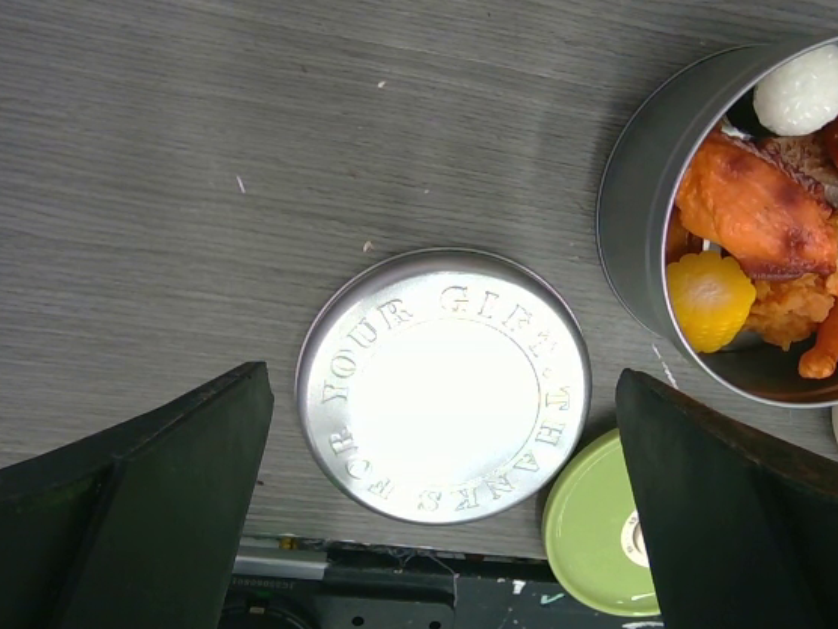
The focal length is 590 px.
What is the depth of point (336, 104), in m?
0.232
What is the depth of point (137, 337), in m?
0.252
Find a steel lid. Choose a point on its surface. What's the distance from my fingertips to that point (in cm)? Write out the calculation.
Where the fingertips would meet: at (441, 377), depth ≈ 14.9 cm
Steel lid: at (443, 386), depth ≈ 25.9 cm
Forward = object depth - fingertip depth = 25.9 - 14.9 = 11.0 cm
Right of the fingertips ≈ -0.1 cm
Down from the fingertips ≈ 1.7 cm
Distance = √(forward² + right² + down²) = √(11.0² + (-0.1)² + 1.7²) = 11.1 cm
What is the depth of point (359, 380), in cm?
25.4
